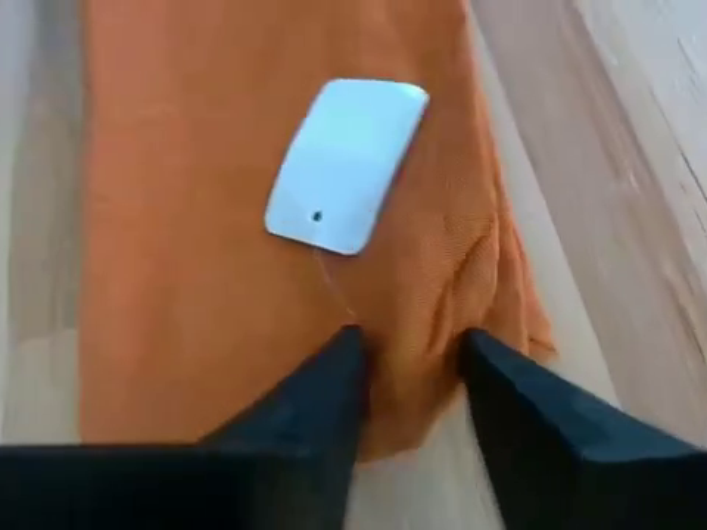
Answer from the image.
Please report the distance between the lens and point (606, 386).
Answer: 11.3 centimeters.
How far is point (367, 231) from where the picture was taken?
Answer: 13.0 centimeters.
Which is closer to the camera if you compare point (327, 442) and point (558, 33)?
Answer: Point (327, 442).
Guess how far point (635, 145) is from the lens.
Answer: 12.8 centimeters.
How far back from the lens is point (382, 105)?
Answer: 14.0 centimeters.
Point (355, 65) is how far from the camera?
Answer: 14.9 centimeters.
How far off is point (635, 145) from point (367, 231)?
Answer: 7.8 centimeters.
